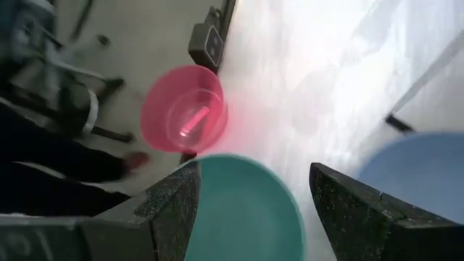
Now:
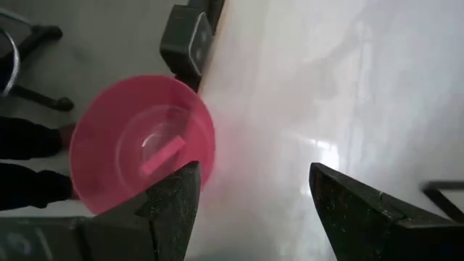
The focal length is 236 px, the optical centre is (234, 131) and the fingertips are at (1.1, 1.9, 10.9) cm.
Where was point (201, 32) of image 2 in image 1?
[213, 38]
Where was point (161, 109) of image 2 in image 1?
[192, 92]
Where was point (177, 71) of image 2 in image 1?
[200, 64]
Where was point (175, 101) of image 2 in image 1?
[201, 84]
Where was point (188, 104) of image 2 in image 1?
[211, 85]
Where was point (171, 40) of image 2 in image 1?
[194, 43]
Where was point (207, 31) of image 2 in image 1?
[218, 37]
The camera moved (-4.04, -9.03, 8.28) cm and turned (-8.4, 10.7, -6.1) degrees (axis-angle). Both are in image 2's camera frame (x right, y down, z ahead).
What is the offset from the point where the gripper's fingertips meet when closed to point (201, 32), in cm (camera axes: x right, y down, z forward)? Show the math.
Same point in image 1: (213, 38)
Lens distortion: small
Without the rotation = (213, 38) rotated by (8.4, -10.7, 6.1) degrees = (177, -13)
Shift in y = -13 − 32 = -45 px
Pixels from centre = -13 − 131 = -144 px
Depth = (focal length × move down − pixels from centre × move ahead) ÷ shift = (236 × (-9.03) − (-144) × 8.28) ÷ (-45) = (-2131.08 − (-1192.32)) ÷ (-45) = -938.76 ÷ (-45) = 20.9 cm
Right of the camera = (x − centre x) × depth ÷ focal length = (201 − 234) × 20.9 ÷ 236 = -2.9 cm
Down from the camera = (y − centre y) × depth ÷ focal length = (32 − 131) × 20.9 ÷ 236 = -8.8 cm
From the fingertips = (right, down, depth) − fingertips = (-2.9, -8.8, 20.9) − (1.1, 1.9, 10.9) = (-4.0, -10.7, 10.0) cm
Would closing now pinch that exact spot? no
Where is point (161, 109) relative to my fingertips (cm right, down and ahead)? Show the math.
Same point in image 1: (192, 92)
Lens distortion: small
Without the rotation = (192, 92) rotated by (8.4, -10.7, 6.1) degrees = (149, 45)
Shift in y = 45 − 109 = -64 px
Pixels from centre = 45 − 131 = -86 px
Depth = (focal length × move down − pixels from centre × move ahead) ÷ shift = (236 × (-9.03) − (-86) × 8.28) ÷ (-64) = (-2131.08 − (-712.08)) ÷ (-64) = -1419 ÷ (-64) = 22.2 cm
Right of the camera = (x − centre x) × depth ÷ focal length = (161 − 234) × 22.2 ÷ 236 = -6.9 cm
Down from the camera = (y − centre y) × depth ÷ focal length = (109 − 131) × 22.2 ÷ 236 = -2.1 cm
From the fingertips = (right, down, depth) − fingertips = (-6.9, -2.1, 22.2) − (1.1, 1.9, 10.9) = (-8.0, -4.0, 11.3) cm
Would closing now pinch that exact spot? no
